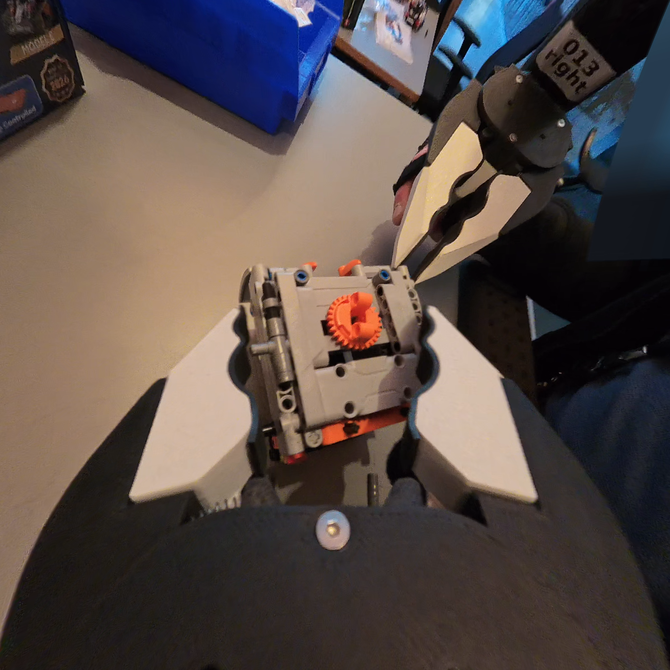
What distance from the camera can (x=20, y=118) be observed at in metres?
0.203

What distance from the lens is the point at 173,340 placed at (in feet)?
0.654

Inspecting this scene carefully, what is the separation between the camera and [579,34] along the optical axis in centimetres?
15.2

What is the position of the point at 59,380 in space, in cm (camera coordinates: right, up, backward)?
(-16.4, -2.7, -16.8)

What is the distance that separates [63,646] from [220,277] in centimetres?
21.8

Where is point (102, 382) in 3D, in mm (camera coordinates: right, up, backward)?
(-145, -30, -175)

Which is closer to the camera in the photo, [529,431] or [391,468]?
[529,431]

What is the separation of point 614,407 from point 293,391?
0.251 m

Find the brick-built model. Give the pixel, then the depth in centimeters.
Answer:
(341, 359), 13.4 centimeters

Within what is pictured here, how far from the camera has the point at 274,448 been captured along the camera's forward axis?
0.130 metres

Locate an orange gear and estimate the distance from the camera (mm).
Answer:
(353, 322), 139 mm

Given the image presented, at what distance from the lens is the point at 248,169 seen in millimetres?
280

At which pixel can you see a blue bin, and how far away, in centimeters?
[217, 54], 25.0 centimeters

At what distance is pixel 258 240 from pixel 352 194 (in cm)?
13.9

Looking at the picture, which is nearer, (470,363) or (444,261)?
(470,363)

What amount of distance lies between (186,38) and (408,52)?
63.49 inches

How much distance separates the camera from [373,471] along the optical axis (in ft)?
0.729

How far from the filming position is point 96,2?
238 mm

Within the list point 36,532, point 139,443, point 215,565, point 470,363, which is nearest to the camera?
point 215,565

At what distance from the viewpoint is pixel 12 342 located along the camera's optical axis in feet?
0.542
